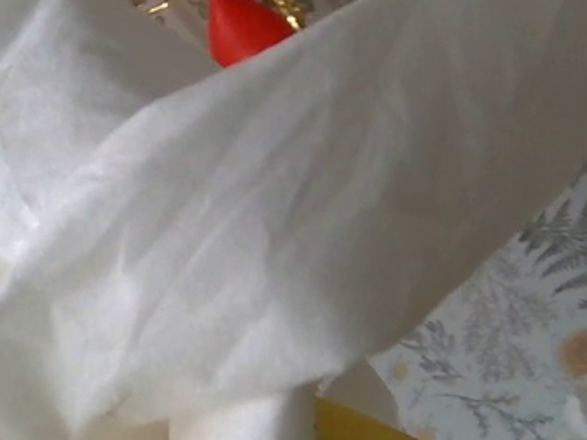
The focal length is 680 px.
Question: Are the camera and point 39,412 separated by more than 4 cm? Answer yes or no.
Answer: yes

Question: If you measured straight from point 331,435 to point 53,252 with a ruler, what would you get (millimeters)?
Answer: roughly 36 mm

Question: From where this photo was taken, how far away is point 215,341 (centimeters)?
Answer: roughly 6.0 cm

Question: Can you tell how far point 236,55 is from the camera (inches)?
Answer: roughly 22.1 in

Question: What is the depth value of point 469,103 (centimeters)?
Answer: roughly 6.7 cm

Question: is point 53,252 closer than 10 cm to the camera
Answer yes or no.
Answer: yes

